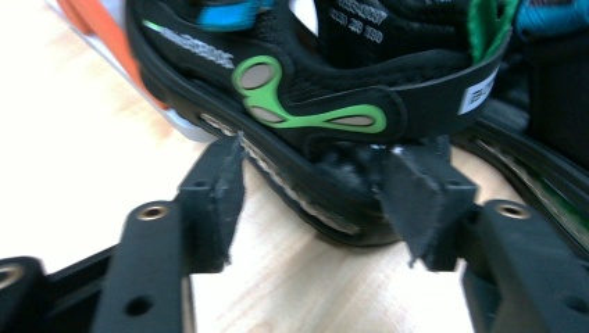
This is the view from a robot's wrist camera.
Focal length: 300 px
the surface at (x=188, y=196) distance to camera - 7.4 cm
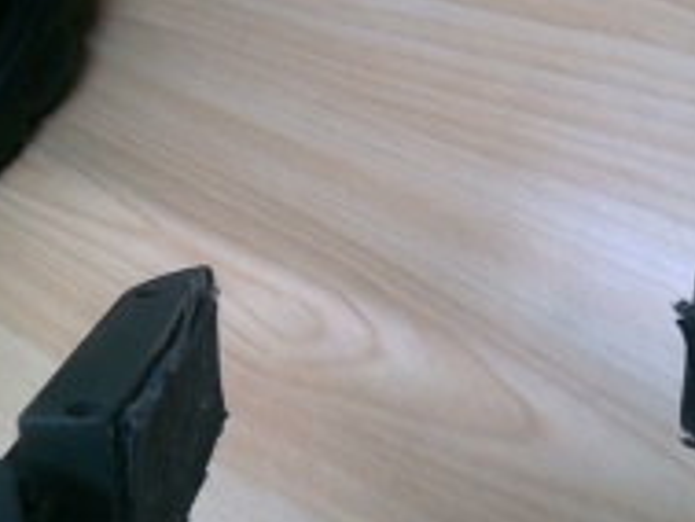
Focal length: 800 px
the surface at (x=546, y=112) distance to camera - 19.0 cm
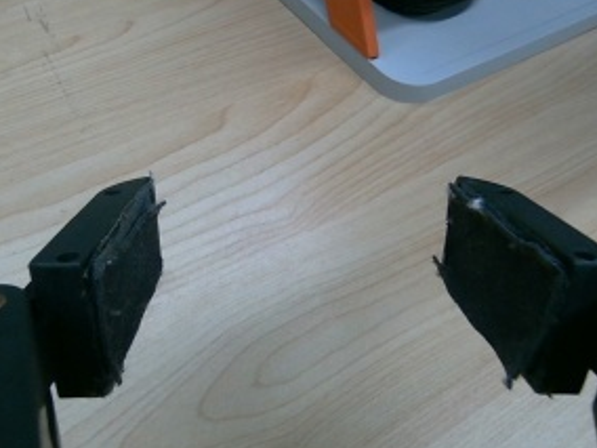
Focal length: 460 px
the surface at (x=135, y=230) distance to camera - 8.9 cm
